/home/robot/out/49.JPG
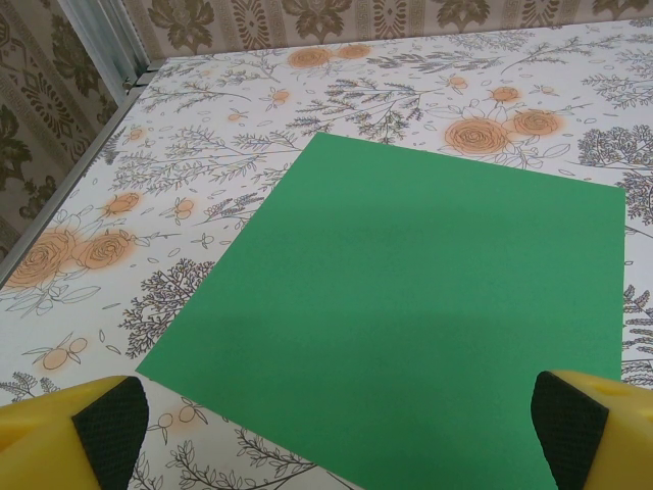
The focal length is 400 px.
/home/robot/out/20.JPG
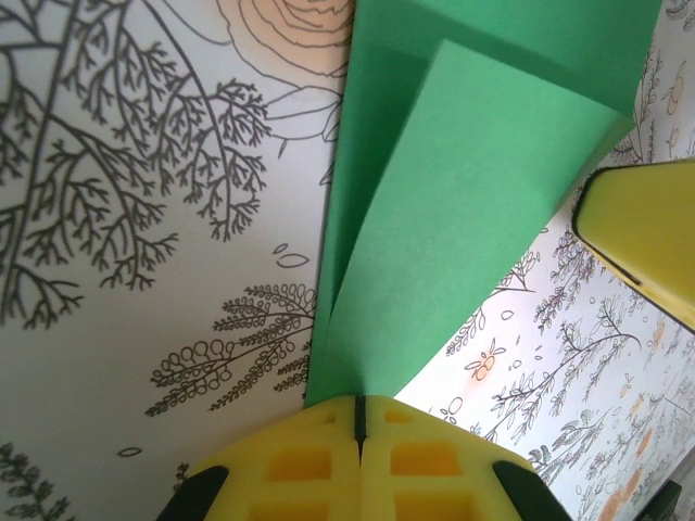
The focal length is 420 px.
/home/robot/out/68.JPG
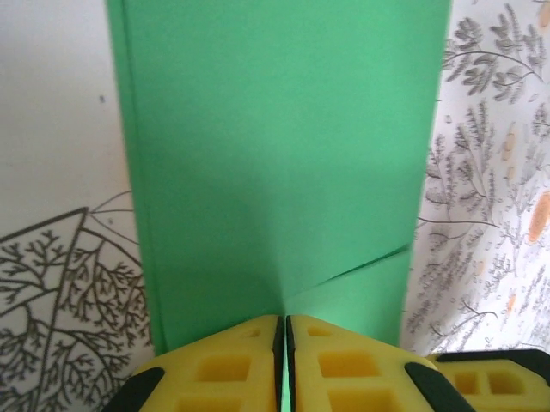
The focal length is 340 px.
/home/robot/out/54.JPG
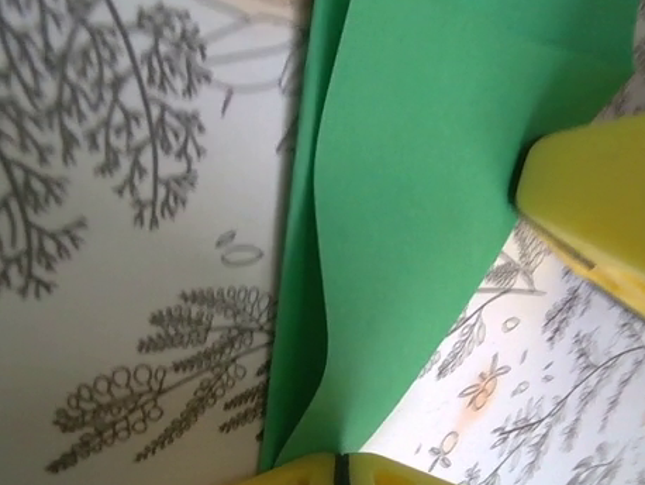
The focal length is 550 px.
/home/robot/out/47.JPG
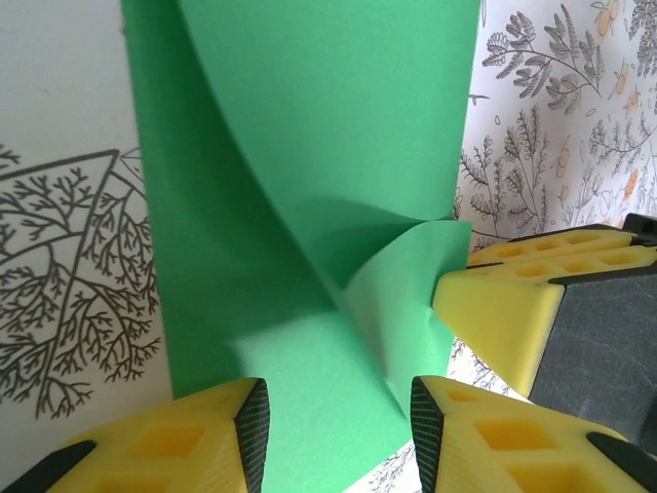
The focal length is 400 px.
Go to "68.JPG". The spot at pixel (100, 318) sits 6 centimeters from the camera.
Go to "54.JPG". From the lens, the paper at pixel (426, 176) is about 9 centimeters away.
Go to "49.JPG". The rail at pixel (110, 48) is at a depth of 40 centimeters.
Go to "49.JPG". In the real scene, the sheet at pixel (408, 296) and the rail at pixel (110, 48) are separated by 41 centimeters, point to point.
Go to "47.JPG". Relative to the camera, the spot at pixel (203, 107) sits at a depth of 7 centimeters.
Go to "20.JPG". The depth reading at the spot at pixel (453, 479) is 6 centimeters.
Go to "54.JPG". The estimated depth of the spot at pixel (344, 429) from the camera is 9 centimeters.
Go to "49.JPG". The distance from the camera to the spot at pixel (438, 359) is 17 centimeters.
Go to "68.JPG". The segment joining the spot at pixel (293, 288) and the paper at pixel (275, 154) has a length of 4 centimeters.
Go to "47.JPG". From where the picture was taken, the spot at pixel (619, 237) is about 13 centimeters away.
